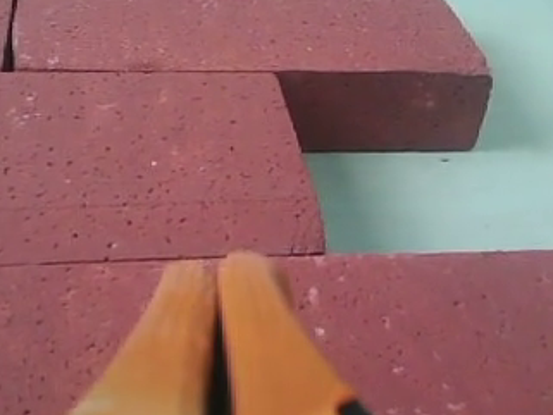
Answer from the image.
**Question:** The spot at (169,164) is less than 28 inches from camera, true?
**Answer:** yes

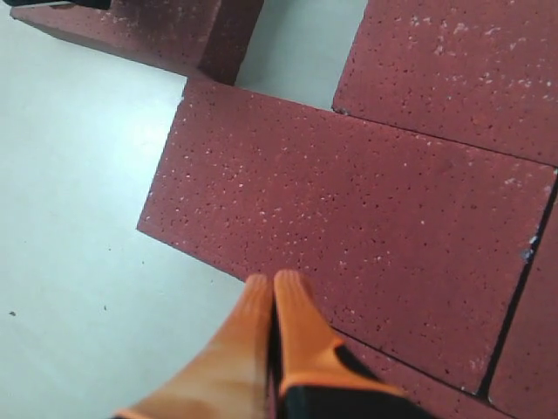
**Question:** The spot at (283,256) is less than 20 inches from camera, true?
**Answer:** yes

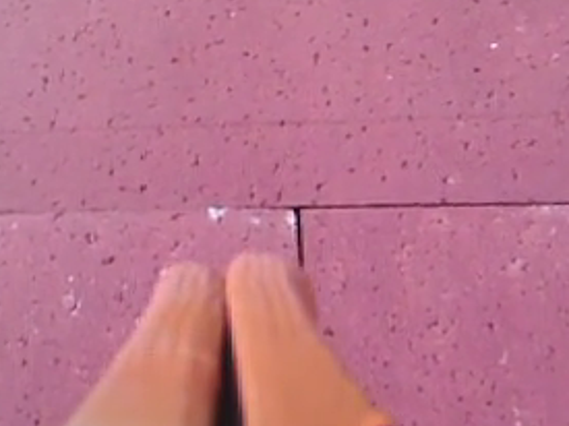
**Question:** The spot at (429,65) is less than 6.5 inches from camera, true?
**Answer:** no

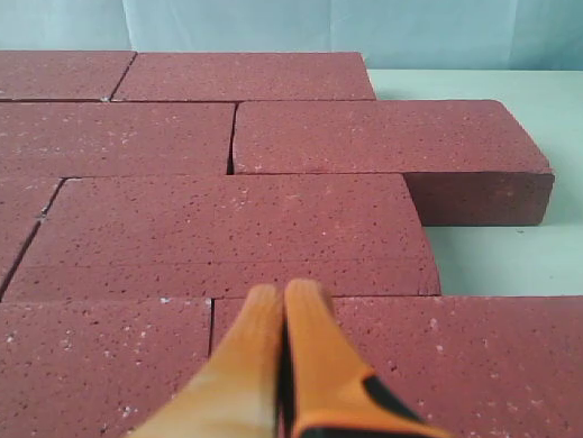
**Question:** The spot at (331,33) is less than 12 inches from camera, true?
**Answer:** no

